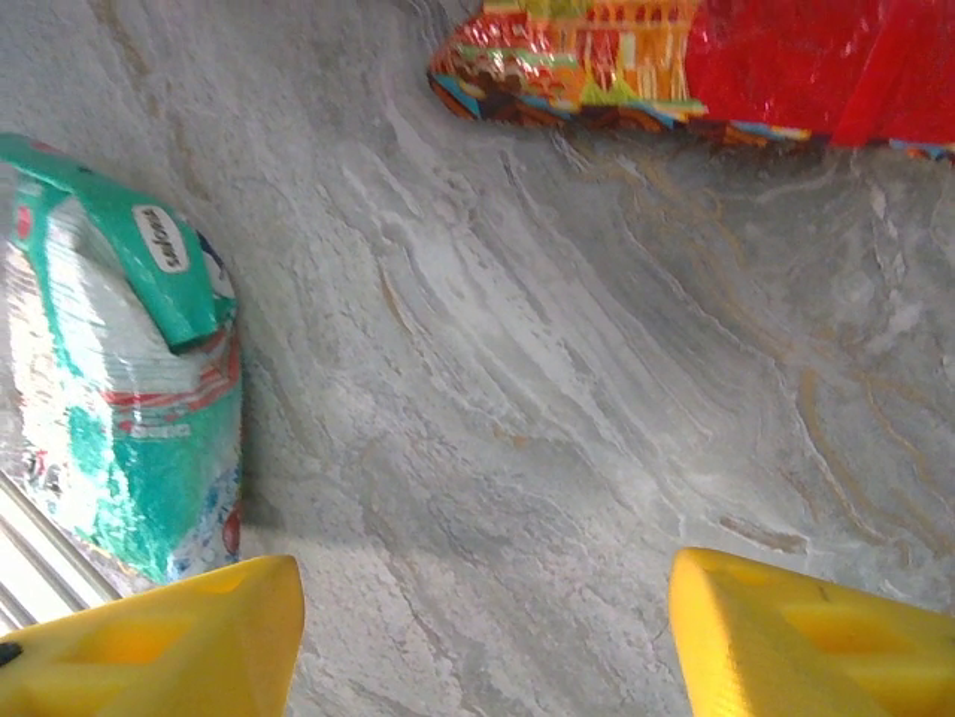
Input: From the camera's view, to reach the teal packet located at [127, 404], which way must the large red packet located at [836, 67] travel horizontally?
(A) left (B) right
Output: A
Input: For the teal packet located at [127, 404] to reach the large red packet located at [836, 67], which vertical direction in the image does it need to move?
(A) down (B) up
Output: B
